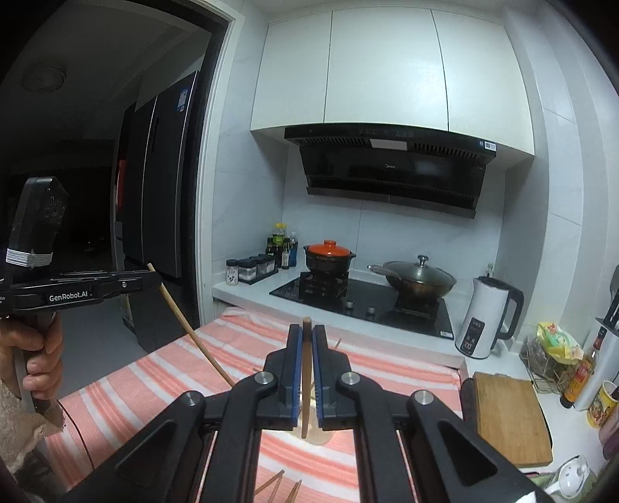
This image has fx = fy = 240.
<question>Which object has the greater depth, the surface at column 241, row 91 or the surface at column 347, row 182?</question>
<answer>The surface at column 347, row 182.</answer>
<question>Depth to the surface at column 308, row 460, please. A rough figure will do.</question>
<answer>About 342 mm.</answer>
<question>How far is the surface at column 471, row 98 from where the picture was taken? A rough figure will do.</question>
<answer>About 555 mm.</answer>
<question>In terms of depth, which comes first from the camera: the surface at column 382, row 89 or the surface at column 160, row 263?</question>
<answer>The surface at column 382, row 89.</answer>
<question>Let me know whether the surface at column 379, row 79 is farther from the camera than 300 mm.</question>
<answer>Yes.</answer>
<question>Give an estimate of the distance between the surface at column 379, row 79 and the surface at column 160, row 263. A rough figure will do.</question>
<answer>About 1352 mm.</answer>
